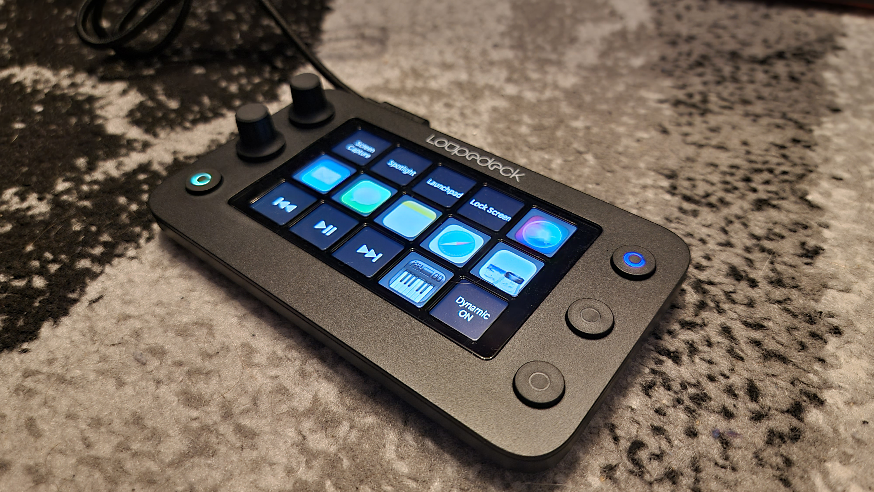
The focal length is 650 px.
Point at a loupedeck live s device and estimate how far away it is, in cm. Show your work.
Location: (429, 262)
Edge pixels: (198, 162), (630, 354)
Size in pixels = sqrt((630 - 198)^2 + (354 - 162)^2) = 473 px
Actual size ≈ 12.8 cm
Depth = focal length * actual size / size in pixels = 650 * 12.8 / 473 = 17.6 cm
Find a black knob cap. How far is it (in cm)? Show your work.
Location: (257, 134)
Edge pixels: (248, 104), (265, 159)
Size in pixels = sqrt((265 - 248)^2 + (159 - 104)^2) = 58 px
Actual size ≈ 1.8 cm
Depth = focal length * actual size / size in pixels = 650 * 1.8 / 58 = 20.2 cm
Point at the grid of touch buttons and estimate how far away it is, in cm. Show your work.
Location: (422, 231)
Edge pixels: (267, 176), (559, 281)
Size in pixels = sqrt((559 - 267)^2 + (281 - 176)^2) = 310 px
Actual size ≈ 8.7 cm
Depth = focal length * actual size / size in pixels = 650 * 8.7 / 310 = 18.2 cm
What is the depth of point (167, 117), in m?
0.227
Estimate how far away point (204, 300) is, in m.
0.179
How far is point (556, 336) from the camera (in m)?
0.158
